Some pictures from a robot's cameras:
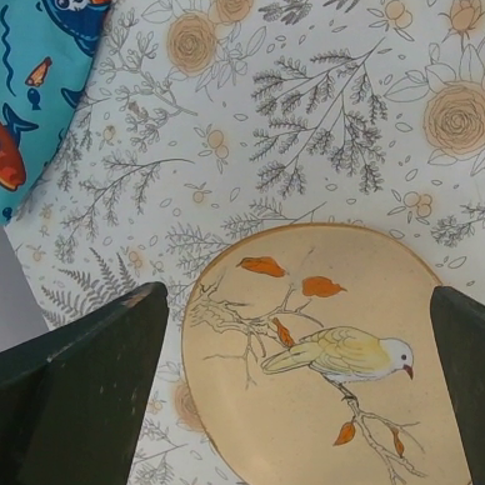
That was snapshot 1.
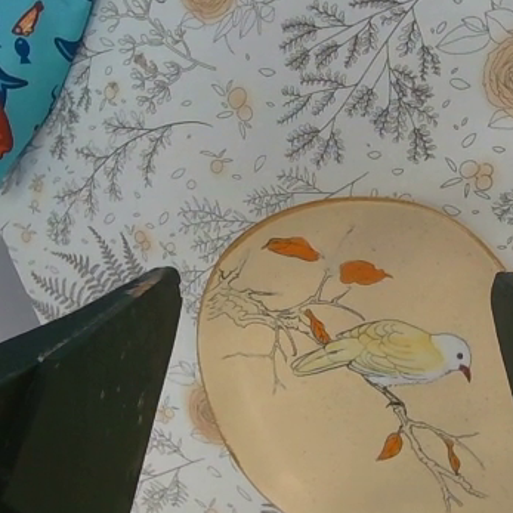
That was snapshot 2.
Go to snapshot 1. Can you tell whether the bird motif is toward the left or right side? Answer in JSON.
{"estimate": "right"}

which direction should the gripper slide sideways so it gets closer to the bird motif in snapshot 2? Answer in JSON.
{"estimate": "right"}

